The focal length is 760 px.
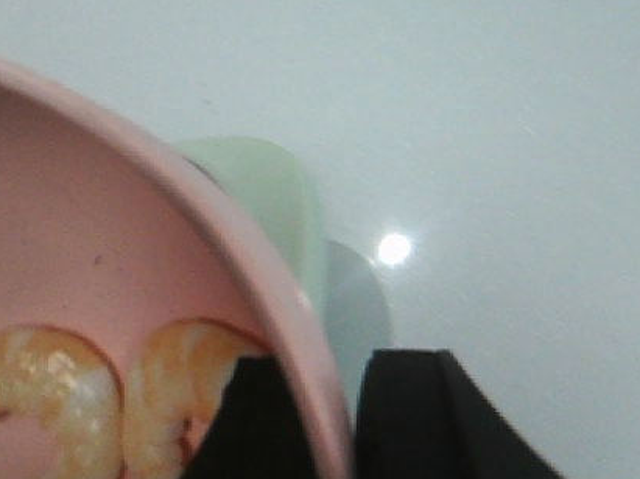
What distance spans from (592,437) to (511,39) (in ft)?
0.68

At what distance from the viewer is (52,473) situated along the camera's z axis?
0.504 feet

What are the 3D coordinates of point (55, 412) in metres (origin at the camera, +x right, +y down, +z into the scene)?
(-0.052, 0.034, 0.153)

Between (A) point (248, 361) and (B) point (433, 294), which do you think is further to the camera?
(B) point (433, 294)

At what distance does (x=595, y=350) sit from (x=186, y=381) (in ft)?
0.72

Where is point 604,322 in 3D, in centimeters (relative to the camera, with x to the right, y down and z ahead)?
(11.8, 3.4, 31.9)

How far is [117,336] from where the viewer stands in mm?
153

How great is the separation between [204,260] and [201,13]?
38.4 cm

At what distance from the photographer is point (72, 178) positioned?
0.14 m

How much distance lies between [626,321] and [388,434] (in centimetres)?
25.4

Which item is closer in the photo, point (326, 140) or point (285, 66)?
point (326, 140)

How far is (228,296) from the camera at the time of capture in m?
0.14

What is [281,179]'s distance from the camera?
1.096 ft

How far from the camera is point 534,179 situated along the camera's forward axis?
0.36 m

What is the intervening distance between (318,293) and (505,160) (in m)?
0.12

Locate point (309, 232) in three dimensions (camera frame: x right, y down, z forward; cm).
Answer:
(-0.5, -0.3, 32.0)

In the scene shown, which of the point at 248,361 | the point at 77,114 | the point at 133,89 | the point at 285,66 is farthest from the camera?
the point at 133,89

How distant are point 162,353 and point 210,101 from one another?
0.32 meters

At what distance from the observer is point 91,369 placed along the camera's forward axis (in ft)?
0.50

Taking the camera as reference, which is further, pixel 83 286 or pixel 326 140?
pixel 326 140

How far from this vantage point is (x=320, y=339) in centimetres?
11.0

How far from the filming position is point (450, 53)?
0.41 m

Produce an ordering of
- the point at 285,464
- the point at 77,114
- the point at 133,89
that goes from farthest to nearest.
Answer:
the point at 133,89
the point at 77,114
the point at 285,464
